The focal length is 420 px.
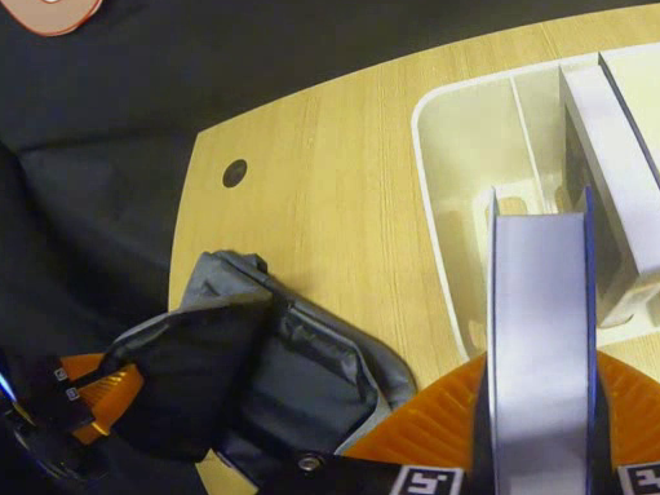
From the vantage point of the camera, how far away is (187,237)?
73.7 cm

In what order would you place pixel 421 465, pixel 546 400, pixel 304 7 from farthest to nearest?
pixel 304 7 → pixel 546 400 → pixel 421 465

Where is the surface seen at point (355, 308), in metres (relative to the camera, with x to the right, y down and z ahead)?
(0.028, 0.082, 0.496)

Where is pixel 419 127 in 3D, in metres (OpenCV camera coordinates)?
(0.067, -0.107, 0.307)

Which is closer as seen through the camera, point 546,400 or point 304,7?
point 546,400

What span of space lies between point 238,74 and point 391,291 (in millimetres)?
476

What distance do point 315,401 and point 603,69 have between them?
448 mm

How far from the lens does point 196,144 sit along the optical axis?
827 millimetres

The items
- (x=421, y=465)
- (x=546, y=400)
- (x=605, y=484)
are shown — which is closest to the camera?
(x=605, y=484)

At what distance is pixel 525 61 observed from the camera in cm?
47.8

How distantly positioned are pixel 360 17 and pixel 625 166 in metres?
0.483

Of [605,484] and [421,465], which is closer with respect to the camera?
[605,484]

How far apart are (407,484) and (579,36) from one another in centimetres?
63.8

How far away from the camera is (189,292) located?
1.982 feet

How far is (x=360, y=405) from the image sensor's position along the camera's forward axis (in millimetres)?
409

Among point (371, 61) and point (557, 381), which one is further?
point (371, 61)

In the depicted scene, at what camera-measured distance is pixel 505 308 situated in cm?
12.5

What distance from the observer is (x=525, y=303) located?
12.2 cm

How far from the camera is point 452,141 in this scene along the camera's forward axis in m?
0.343

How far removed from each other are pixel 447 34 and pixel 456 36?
0.018 meters

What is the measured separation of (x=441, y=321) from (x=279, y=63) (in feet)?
1.655

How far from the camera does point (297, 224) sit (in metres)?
0.593

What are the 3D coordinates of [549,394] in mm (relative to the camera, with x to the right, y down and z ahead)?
(61, 55, 108)
